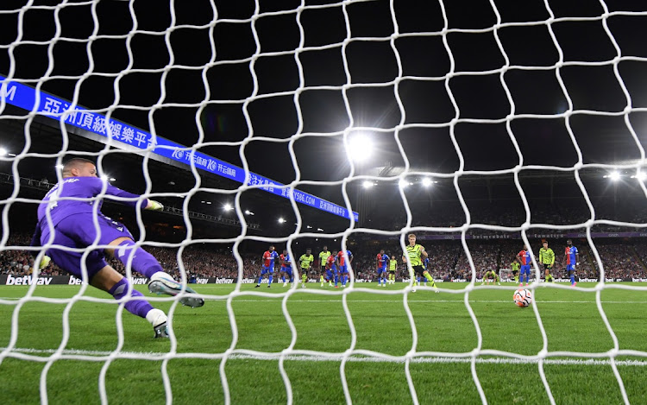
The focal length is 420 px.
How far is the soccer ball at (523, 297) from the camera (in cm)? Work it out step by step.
Edges: (512, 297), (532, 297)
Physical span: about 29.4 cm
Apparent span = 532 - 512 = 20 px
Distance from the camera = focal length * physical span / apparent span = 420 * 29.4 / 20 = 617.4 cm
